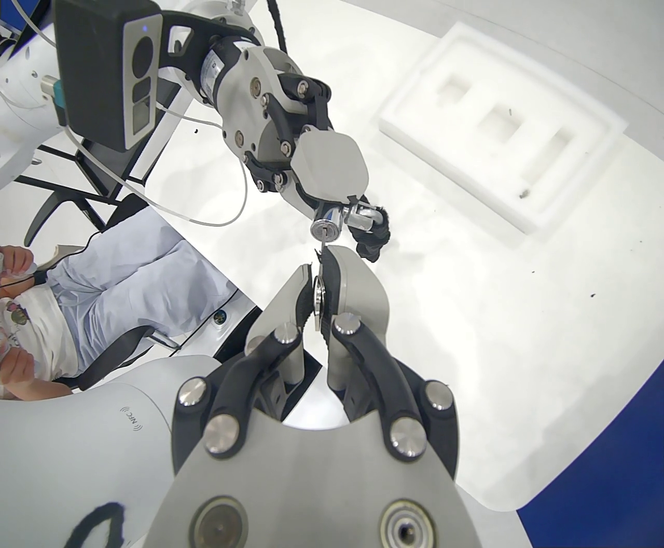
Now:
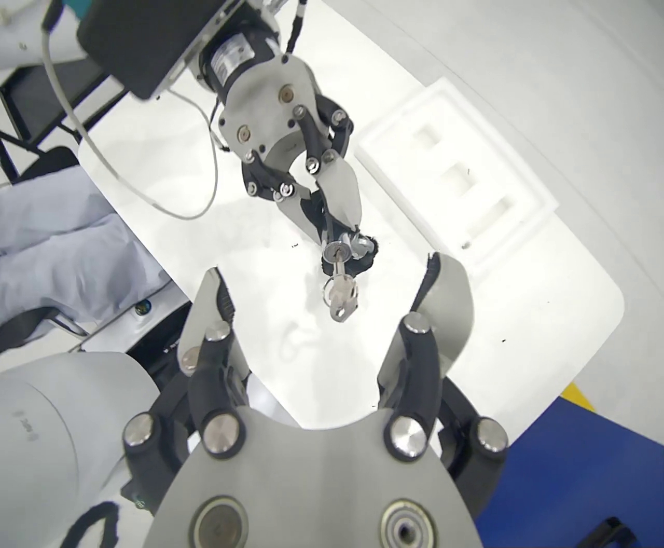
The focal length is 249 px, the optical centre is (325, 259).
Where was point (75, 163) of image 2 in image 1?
[146, 205]
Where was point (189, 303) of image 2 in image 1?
[256, 308]
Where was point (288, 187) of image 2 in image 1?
moved
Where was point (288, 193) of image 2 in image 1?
moved
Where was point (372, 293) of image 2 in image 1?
[427, 266]
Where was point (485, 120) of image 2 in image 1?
[517, 52]
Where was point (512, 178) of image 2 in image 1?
[565, 107]
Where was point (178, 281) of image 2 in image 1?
[243, 288]
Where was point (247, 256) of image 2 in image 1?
[295, 252]
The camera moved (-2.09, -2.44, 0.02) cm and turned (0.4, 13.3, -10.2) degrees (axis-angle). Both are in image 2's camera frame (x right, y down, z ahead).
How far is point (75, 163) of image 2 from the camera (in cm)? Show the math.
In image 1: (146, 205)
Lens distortion: too large to triangulate
Depth ≈ 63.3 cm
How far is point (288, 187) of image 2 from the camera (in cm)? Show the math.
In image 1: it moved, so can't triangulate
Depth ≈ 17.8 cm
